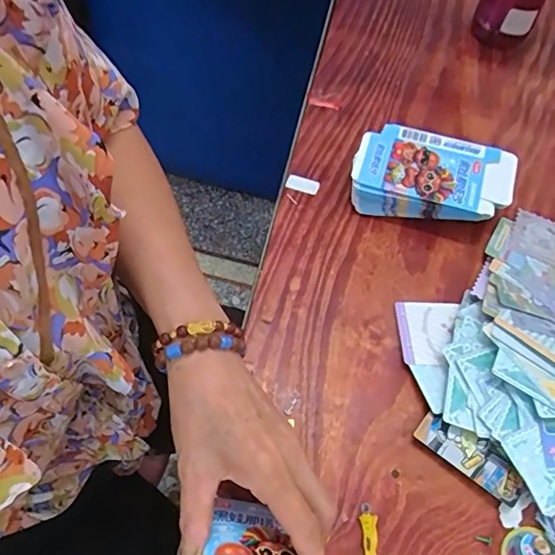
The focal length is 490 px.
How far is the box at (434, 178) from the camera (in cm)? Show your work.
Endpoints: (350, 170), (515, 179)
True size ≈ 16.4 cm
Size in pixels = √((515 - 350)² + (179 - 170)²) = 165 px
Depth = focal length · true size / size in pixels = 490 · 16.4 / 165 = 48.7 cm
